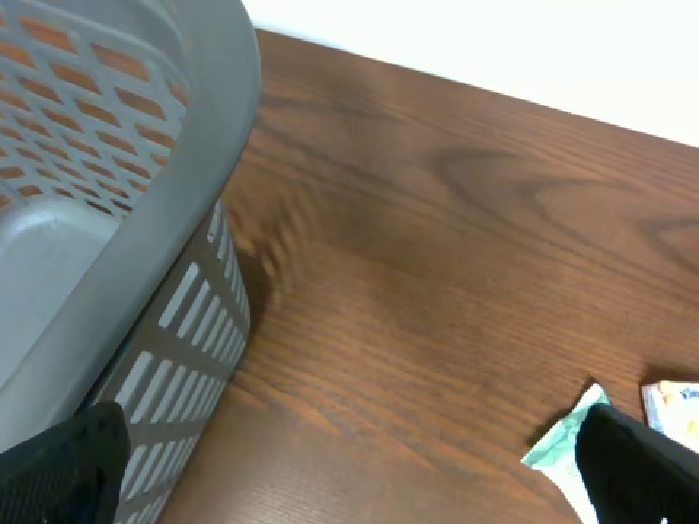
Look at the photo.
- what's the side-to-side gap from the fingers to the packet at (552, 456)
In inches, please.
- Just about 6.1 inches right.
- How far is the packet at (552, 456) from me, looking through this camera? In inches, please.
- The depth is 13.9 inches.
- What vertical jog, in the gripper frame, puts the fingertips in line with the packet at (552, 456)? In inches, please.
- Looks like 8.4 inches down.
